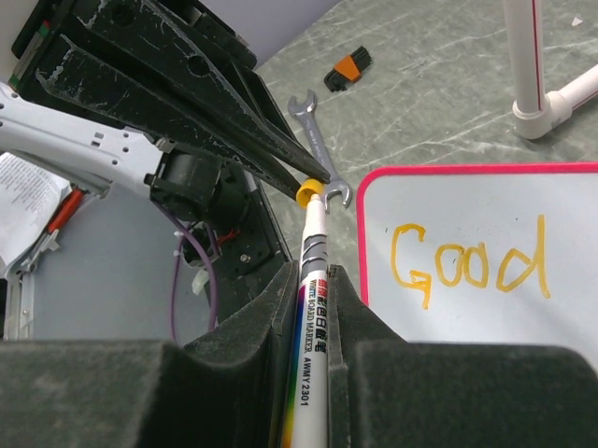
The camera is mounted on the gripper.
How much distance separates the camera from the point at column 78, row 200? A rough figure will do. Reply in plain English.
The z-distance from the camera to the point at column 78, row 200 is 84 centimetres.
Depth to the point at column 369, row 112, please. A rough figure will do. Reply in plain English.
In camera coordinates, the point at column 369, row 112 has a depth of 54 centimetres.
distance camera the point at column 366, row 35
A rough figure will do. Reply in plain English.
Looking through the camera, the point at column 366, row 35 is about 61 centimetres away.
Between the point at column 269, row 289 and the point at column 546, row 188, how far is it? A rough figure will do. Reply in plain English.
As the crow flies, the point at column 546, row 188 to the point at column 269, row 289 is 19 centimetres.
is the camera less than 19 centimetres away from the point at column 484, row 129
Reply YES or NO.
NO.
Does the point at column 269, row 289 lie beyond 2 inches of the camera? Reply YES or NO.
YES.
